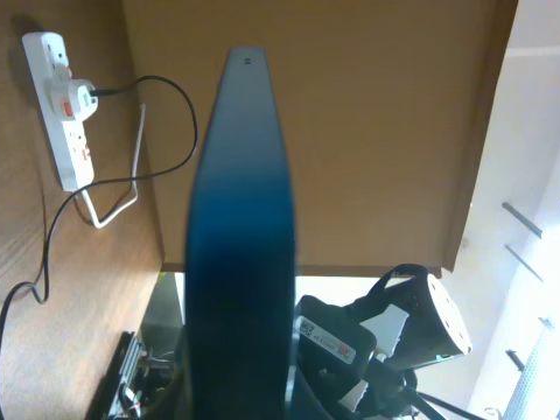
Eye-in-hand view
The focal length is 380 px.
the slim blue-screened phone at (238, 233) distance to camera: 6 centimeters
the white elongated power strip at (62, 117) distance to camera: 46 centimeters
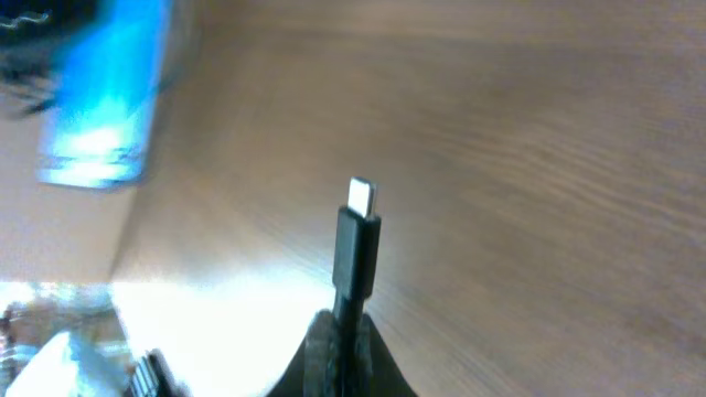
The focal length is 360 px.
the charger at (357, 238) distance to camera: 9 centimeters
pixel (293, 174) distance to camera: 45 centimeters
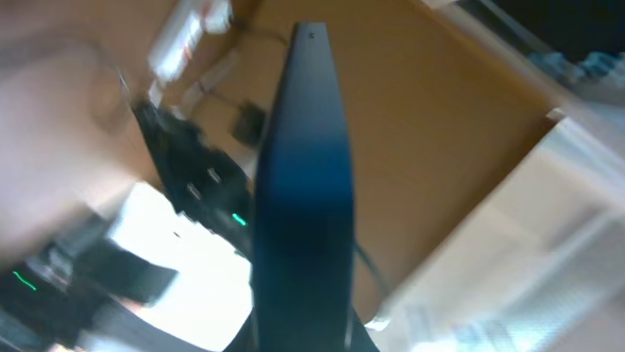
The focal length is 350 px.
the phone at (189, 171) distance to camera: 29 centimeters
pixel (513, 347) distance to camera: 225 centimeters
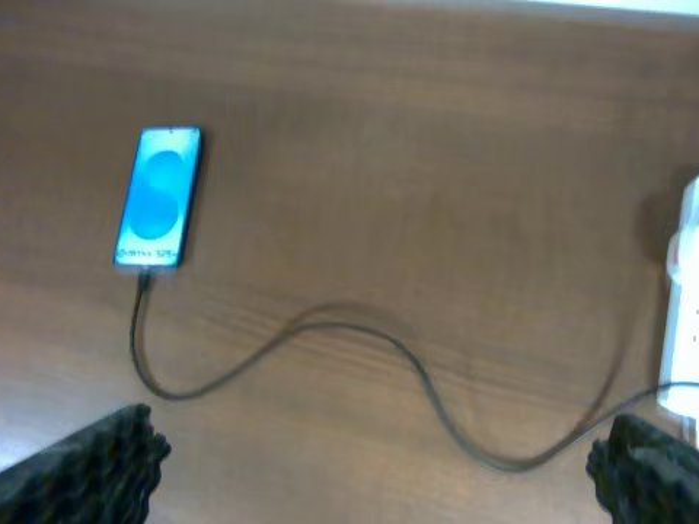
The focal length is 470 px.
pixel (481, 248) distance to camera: 44 centimeters
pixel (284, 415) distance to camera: 44 centimeters
